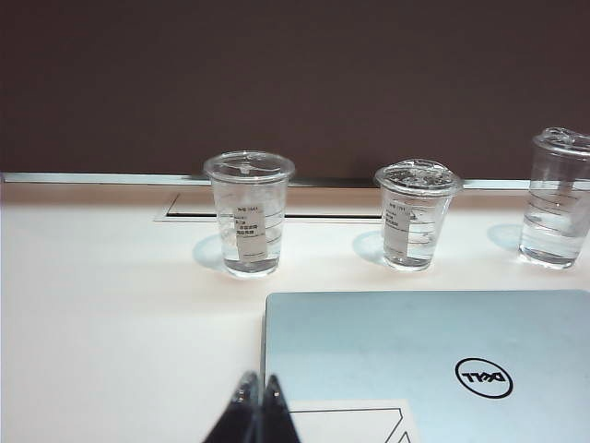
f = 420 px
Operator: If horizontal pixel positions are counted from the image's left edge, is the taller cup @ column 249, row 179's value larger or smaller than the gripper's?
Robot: smaller
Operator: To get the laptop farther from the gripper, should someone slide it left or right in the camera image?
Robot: right
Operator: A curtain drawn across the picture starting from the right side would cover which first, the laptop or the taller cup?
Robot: the laptop
